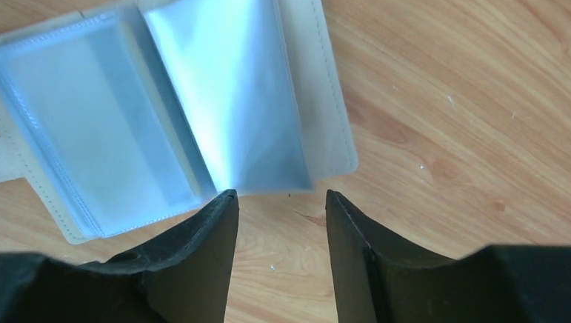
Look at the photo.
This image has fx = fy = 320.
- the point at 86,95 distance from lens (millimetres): 140
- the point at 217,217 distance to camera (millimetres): 107
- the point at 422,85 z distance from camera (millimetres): 169
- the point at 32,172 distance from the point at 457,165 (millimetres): 230
